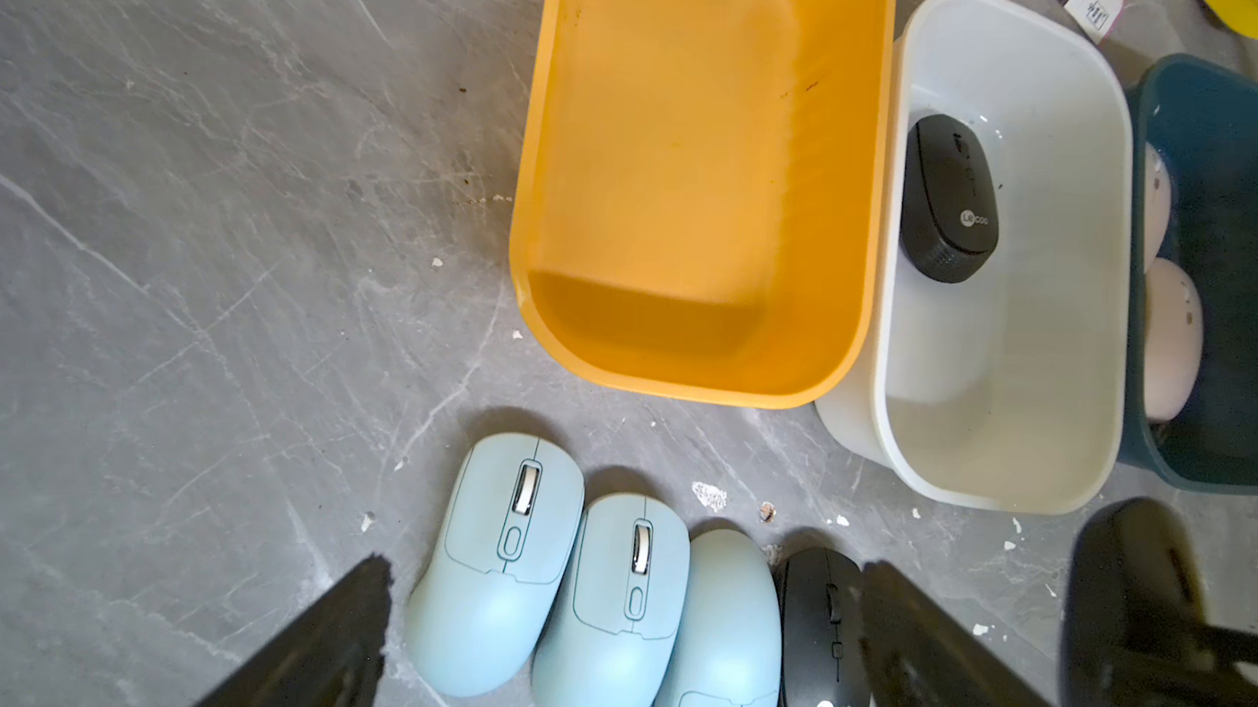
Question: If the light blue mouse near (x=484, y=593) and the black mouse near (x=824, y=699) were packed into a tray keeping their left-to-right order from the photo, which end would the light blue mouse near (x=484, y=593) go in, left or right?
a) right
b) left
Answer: b

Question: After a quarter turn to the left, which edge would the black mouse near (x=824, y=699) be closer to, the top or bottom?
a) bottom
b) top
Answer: b

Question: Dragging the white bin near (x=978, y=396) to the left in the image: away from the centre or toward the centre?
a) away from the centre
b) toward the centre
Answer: b

